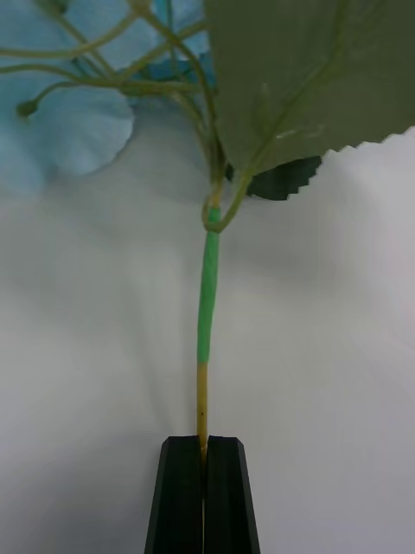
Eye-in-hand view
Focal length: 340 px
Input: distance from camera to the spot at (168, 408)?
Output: 110 mm
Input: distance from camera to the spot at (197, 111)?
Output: 134 mm
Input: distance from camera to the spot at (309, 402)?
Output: 126 mm
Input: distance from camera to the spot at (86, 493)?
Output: 97 mm
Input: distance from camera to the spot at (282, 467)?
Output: 117 mm
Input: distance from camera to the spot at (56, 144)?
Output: 118 mm
